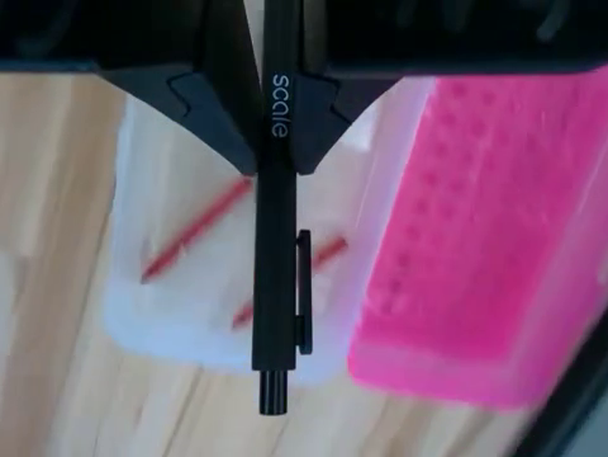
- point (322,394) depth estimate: 284 mm
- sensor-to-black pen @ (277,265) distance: 95 mm
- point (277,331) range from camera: 93 mm
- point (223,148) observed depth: 88 mm
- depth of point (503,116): 228 mm
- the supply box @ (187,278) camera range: 247 mm
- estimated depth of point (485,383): 266 mm
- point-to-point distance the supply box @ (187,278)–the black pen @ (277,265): 166 mm
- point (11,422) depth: 275 mm
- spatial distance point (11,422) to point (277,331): 283 mm
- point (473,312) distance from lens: 265 mm
